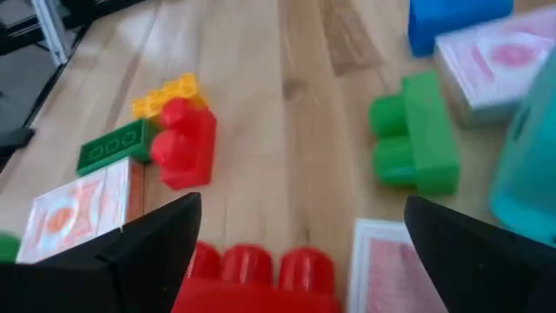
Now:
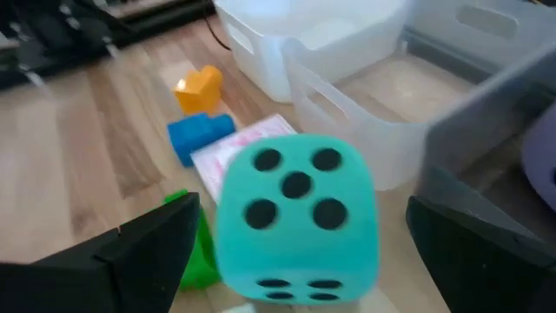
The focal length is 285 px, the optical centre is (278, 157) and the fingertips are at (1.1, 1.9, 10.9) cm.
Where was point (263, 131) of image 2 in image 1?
out of view
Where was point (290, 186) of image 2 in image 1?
out of view
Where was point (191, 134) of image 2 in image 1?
[444, 9]
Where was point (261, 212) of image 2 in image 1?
out of view
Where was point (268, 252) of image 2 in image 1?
out of view
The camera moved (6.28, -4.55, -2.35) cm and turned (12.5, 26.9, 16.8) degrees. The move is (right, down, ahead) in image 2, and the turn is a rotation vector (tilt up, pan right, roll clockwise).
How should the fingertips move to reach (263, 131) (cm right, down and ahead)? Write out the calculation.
Match in image 1: out of view, so can't triangulate
Depth by eye ≈ 25.9 cm
Right of the camera = (x − centre x) × depth ÷ focal length = (263 − 278) × 25.9 ÷ 285 = -1.4 cm
Down from the camera = (y − centre y) × depth ÷ focal length = (131 − 157) × 25.9 ÷ 285 = -2.4 cm
Offset = (right, down, depth) − fingertips = (-1.4, -2.4, 25.9) − (1.1, 1.9, 10.9) = (-2.5, -4.3, 15.0) cm
Would the fingertips close on that exact spot? no
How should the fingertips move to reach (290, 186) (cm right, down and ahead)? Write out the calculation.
Match in image 1: out of view, so can't triangulate
Depth by eye ≈ 14.4 cm
Right of the camera = (x − centre x) × depth ÷ focal length = (290 − 278) × 14.4 ÷ 285 = 0.6 cm
Down from the camera = (y − centre y) × depth ÷ focal length = (186 − 157) × 14.4 ÷ 285 = 1.5 cm
Offset = (right, down, depth) − fingertips = (0.6, 1.5, 14.4) − (1.1, 1.9, 10.9) = (-0.5, -0.4, 3.5) cm
Would the fingertips close on that exact spot? no
